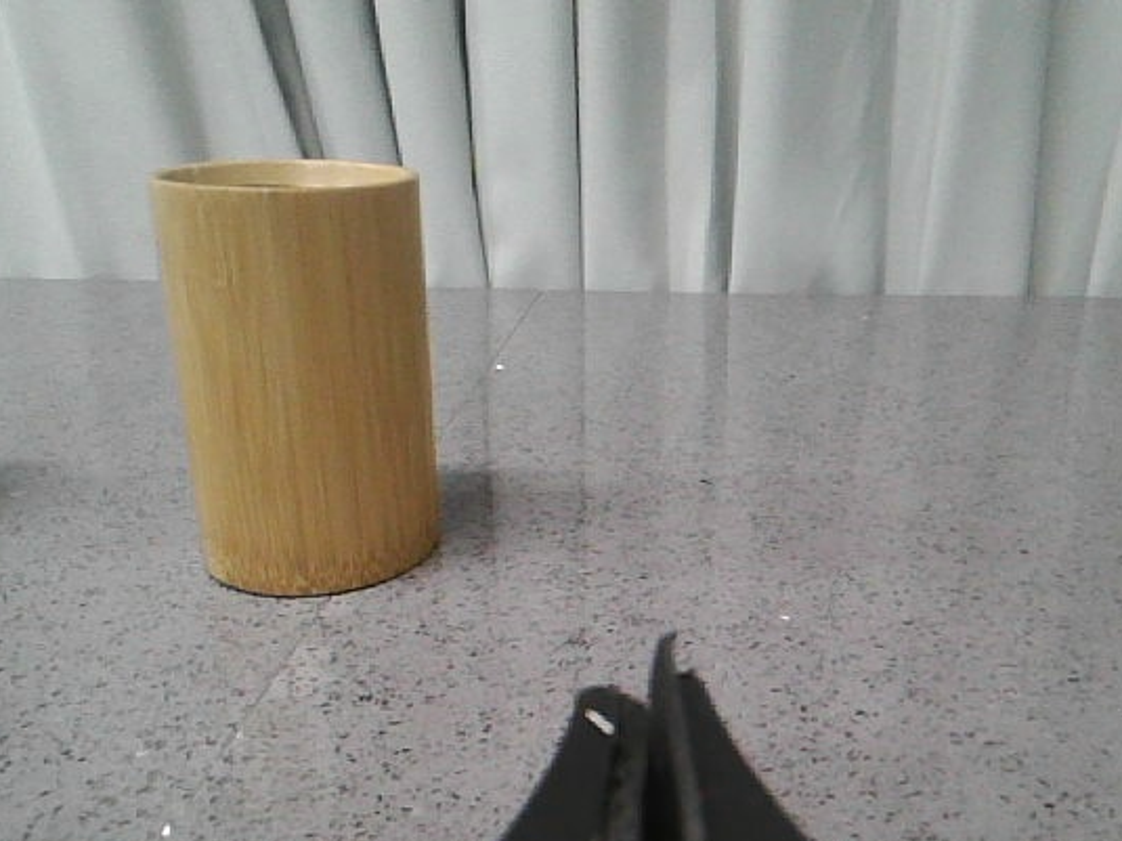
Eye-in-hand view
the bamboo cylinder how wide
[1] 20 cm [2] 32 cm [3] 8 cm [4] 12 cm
[3] 8 cm

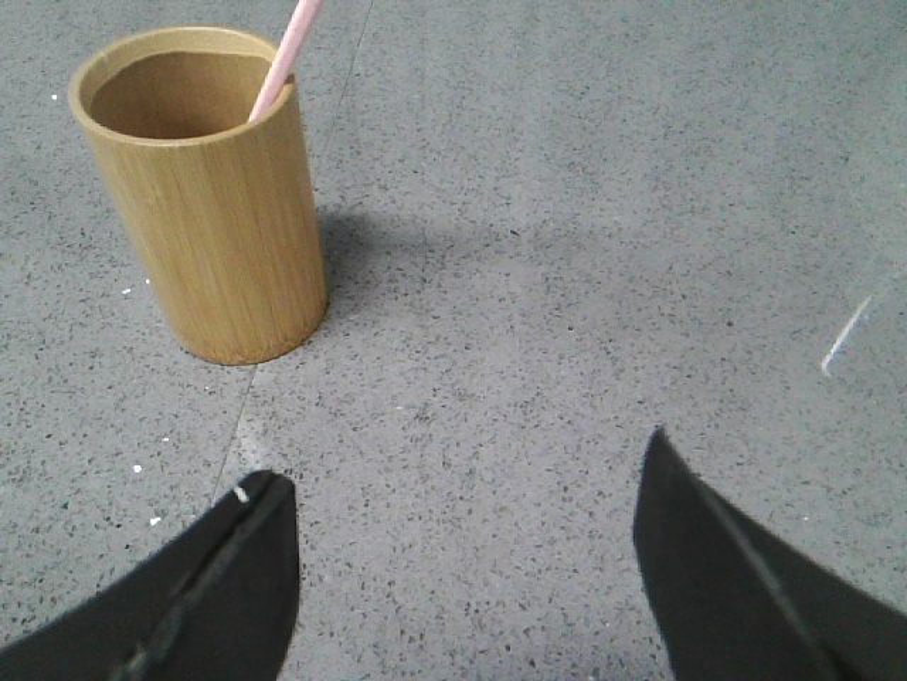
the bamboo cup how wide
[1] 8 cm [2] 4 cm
[1] 8 cm

